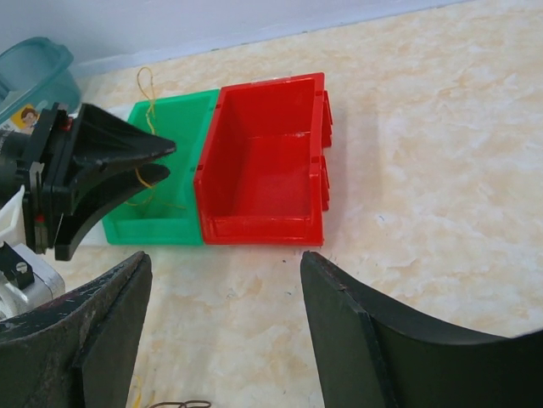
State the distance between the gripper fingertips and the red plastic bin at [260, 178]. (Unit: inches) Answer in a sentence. The distance separating the red plastic bin at [260, 178] from the fingertips is 11.6 inches.
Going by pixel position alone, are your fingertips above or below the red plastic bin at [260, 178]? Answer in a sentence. The fingertips appear below the red plastic bin at [260, 178] in the frame.
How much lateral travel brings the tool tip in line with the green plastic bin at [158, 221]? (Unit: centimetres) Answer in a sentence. Lining my fingers up with the green plastic bin at [158, 221] takes a sideways move of 7.9 centimetres to the left.
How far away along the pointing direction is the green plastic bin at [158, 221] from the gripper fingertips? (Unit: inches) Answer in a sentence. In the gripper's forward direction, the gap from the tips to the green plastic bin at [158, 221] measures 6.2 inches.
